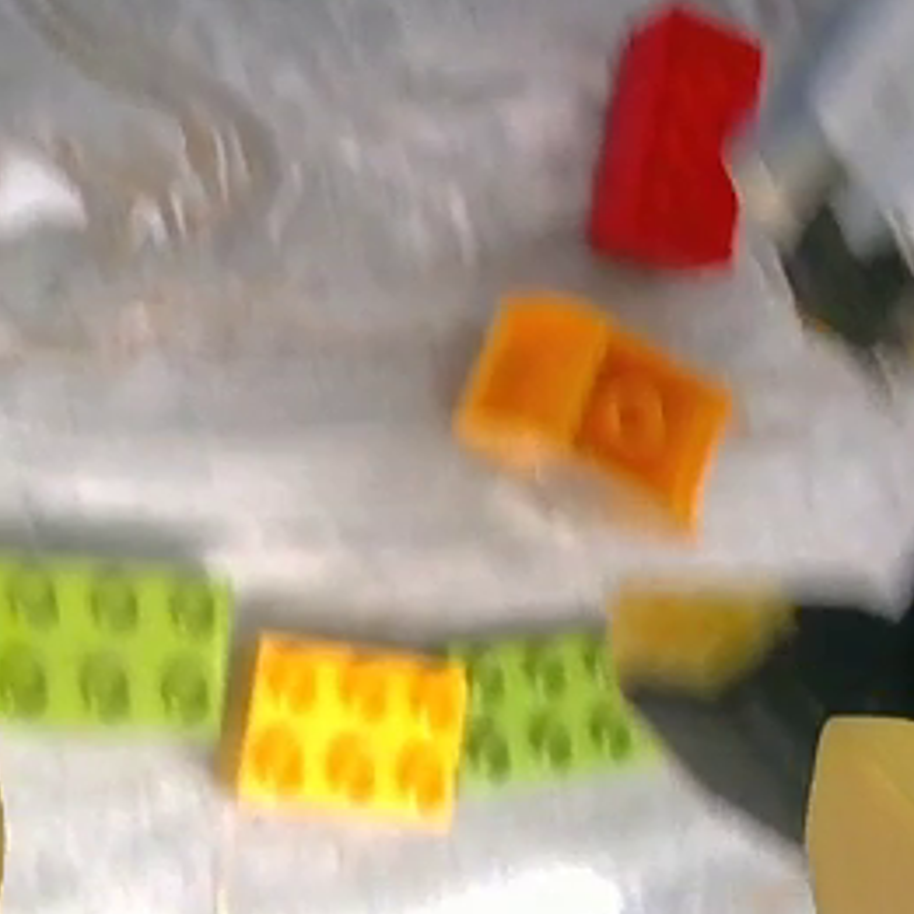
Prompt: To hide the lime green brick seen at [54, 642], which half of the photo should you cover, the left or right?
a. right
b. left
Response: b

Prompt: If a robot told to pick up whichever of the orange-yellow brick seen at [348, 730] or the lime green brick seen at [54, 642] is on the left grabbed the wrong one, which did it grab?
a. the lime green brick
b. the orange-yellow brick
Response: b

